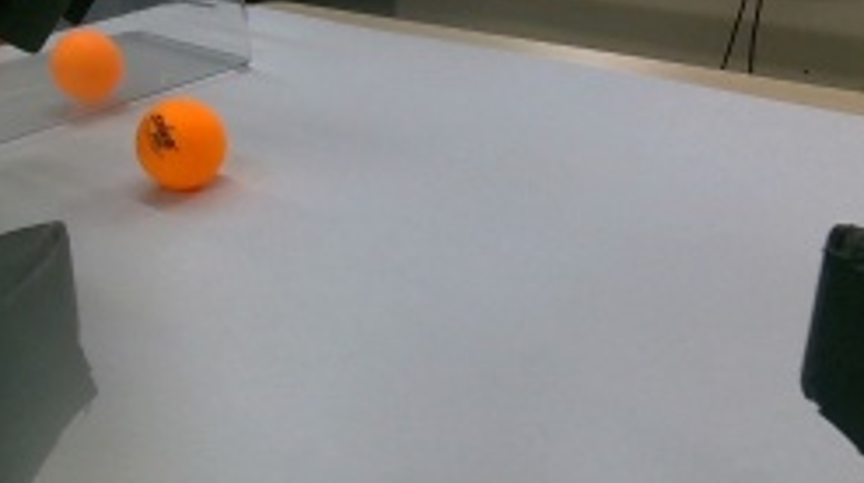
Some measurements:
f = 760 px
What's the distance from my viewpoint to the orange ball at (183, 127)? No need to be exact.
13 inches.
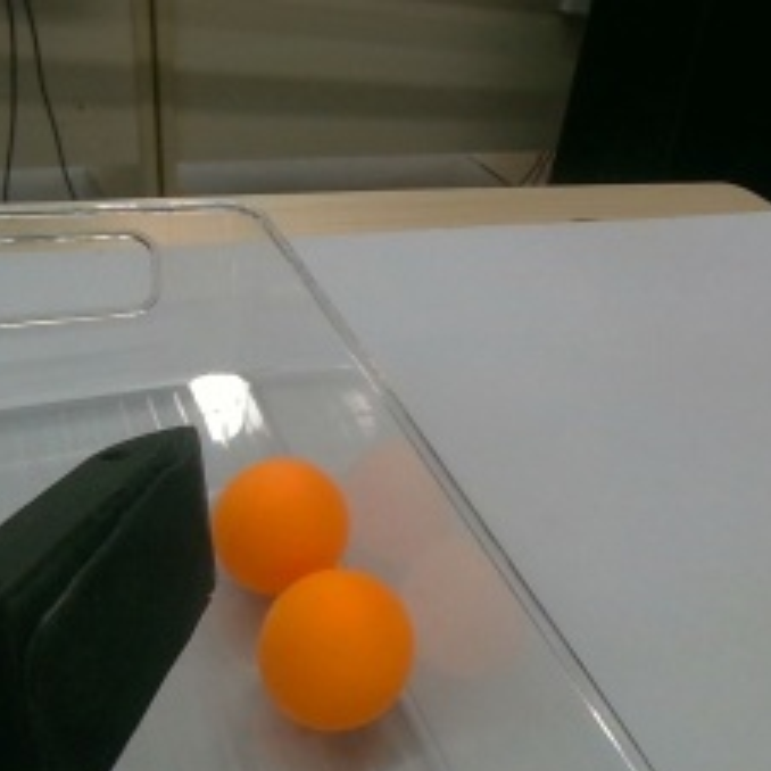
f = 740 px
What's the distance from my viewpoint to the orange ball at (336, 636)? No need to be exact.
7 inches.
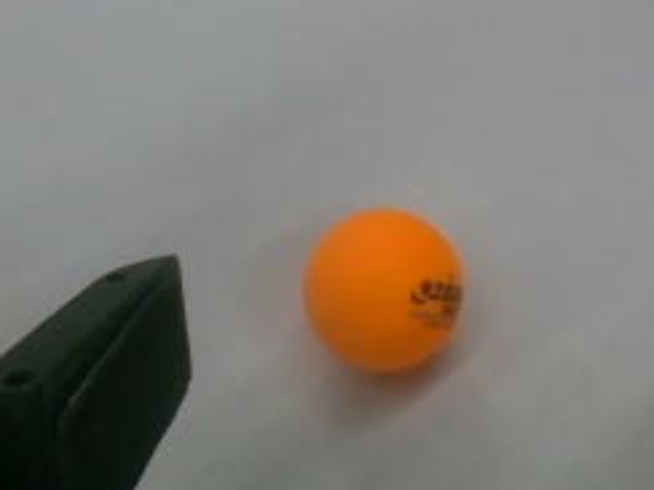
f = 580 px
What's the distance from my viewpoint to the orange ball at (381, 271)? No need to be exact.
5 inches.
